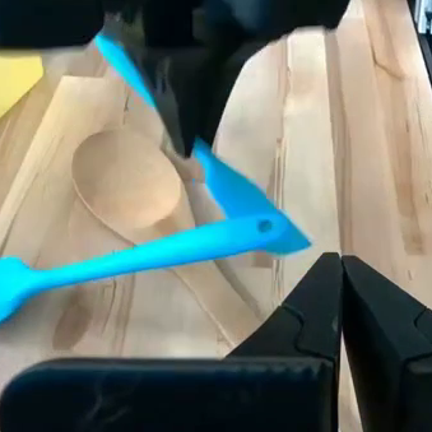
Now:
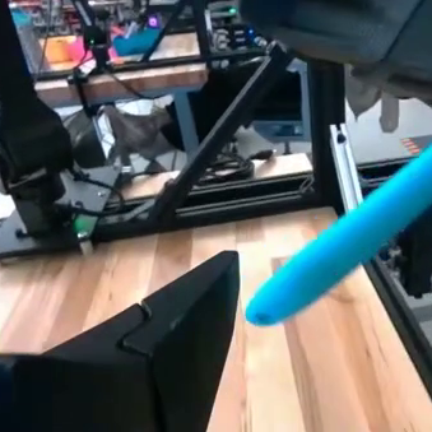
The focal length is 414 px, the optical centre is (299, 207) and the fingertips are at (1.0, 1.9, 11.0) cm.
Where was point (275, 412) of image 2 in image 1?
[309, 153]
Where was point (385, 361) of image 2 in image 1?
[422, 135]
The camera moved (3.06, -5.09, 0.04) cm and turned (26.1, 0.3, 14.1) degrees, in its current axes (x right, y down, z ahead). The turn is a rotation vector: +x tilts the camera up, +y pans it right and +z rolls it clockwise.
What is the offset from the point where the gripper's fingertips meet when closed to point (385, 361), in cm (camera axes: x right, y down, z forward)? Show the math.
In image 1: (422, 135)
Lens distortion: small
Without the rotation = (422, 135) rotated by (-26.1, -0.3, -14.1) degrees = (423, 297)
Disparity in y = 297 - 361 = -64 px
Pixels from centre = 297 - 207 = 90 px
Depth = (focal length * move down - pixels from centre * move ahead) / disparity = (414 * (-5.09) - 90 * 0.04) / (-64) = (-2107.26 - 3.6) / (-64) = -2110.86 / (-64) = 33.0 cm
Right of the camera = (x - centre x) * depth / focal length = (385 - 299) * 33.0 / 414 = 6.9 cm
Down from the camera = (y - centre y) * depth / focal length = (361 - 207) * 33.0 / 414 = 12.3 cm
Offset = (right, down, depth) - fingertips = (6.9, 12.3, 33.0) - (1.0, 1.9, 11.0) = (5.9, 10.4, 22.0) cm
Between the fingers? no
